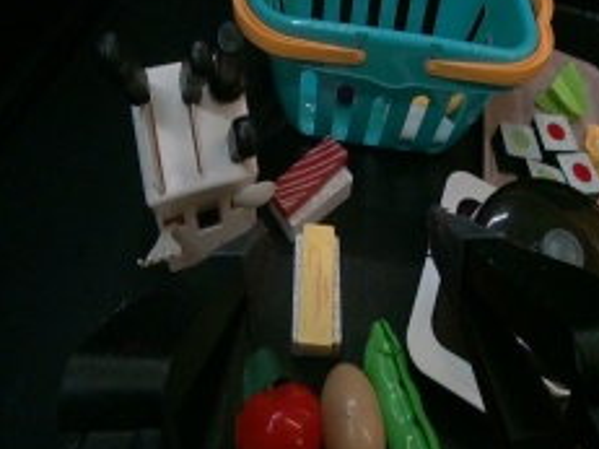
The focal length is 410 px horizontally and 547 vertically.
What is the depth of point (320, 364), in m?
0.307
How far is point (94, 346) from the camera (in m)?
0.077
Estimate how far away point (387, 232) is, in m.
0.385
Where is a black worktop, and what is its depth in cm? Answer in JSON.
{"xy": [99, 224], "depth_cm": 35.9}
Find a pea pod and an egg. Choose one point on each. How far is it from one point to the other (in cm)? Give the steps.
Pea pod: at (403, 406), depth ≈ 27.0 cm
Egg: at (356, 426), depth ≈ 25.2 cm
Gap across the image ≈ 3.3 cm
Depth gap = 27.0 − 25.2 = 1.8 cm
Distance = √(gap across the image² + depth gap²) = √(3.3² + 1.8²) = 3.8 cm
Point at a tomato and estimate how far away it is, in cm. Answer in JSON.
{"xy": [281, 437], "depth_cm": 23.8}
